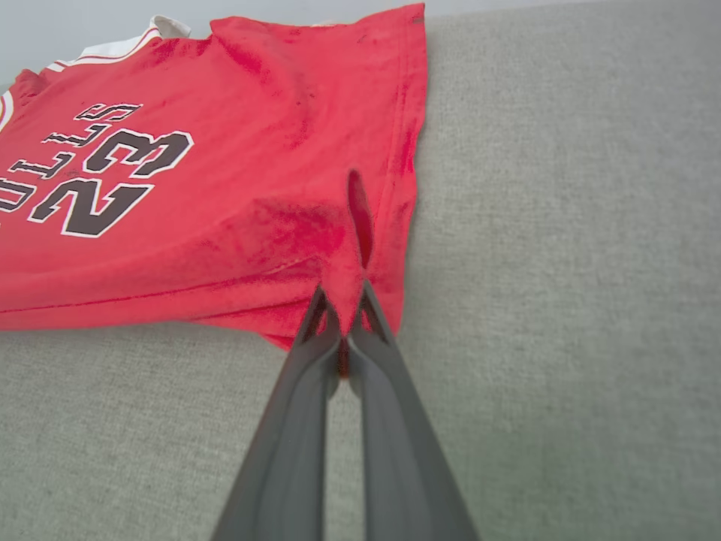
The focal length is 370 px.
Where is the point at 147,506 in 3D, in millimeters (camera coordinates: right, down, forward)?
(-81, 90, 133)

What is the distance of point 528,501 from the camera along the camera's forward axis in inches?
4.63

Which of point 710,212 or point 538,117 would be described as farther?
point 538,117

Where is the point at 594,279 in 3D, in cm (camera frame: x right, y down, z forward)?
(9.1, 0.3, 14.7)

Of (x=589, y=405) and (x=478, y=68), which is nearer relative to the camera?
(x=589, y=405)

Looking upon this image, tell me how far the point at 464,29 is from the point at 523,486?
27.3 cm

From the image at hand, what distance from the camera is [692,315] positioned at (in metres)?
0.14

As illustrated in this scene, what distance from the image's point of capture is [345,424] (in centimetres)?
13.3

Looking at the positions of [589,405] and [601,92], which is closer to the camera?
[589,405]

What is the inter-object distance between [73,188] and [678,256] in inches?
12.73

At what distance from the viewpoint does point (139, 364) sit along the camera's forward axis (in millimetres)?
158

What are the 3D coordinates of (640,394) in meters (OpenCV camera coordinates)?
(0.095, 0.042, 0.126)

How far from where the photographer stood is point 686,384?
0.412 feet

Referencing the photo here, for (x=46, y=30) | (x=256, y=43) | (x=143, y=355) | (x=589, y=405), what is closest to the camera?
(x=589, y=405)

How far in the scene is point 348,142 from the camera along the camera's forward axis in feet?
0.64

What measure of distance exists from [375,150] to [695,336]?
0.501 ft

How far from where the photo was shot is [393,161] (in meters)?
0.18

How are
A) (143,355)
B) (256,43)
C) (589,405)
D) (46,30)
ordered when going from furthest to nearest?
1. (46,30)
2. (256,43)
3. (143,355)
4. (589,405)

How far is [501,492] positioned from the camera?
4.71 inches

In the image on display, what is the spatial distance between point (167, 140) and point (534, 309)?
0.780 ft

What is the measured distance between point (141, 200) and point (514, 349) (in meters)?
0.21

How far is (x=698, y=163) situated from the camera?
0.544ft

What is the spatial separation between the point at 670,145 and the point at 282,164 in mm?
190
